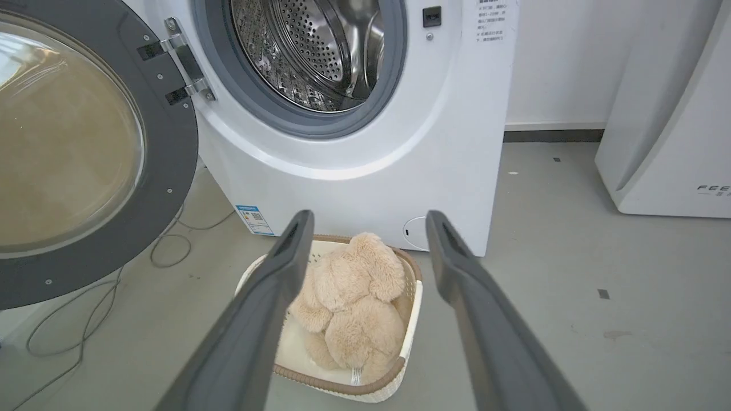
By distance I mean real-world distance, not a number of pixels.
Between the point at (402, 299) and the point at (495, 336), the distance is 17.0 inches.
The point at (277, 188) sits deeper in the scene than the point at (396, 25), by 10.3 inches.
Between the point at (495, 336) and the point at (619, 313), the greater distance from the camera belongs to the point at (619, 313).
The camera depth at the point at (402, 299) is 18.7 inches.
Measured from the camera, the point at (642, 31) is 20.6 inches away.
